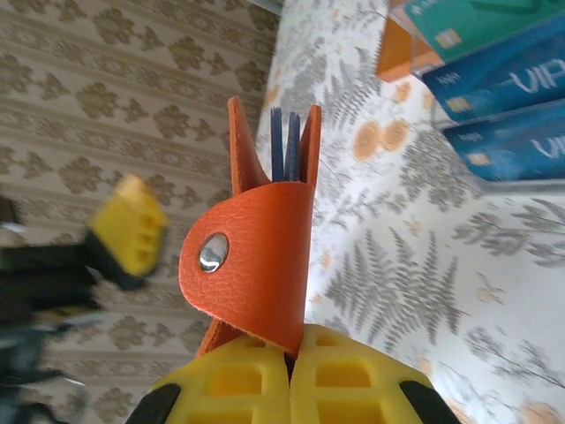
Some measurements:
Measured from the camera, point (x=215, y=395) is 6 cm away.
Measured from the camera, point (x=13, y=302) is 18 cm away.
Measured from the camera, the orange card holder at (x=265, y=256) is 8 cm away.
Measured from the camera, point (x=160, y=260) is 24 cm away.
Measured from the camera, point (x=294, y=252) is 8 cm away.
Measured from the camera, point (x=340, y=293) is 34 cm away.
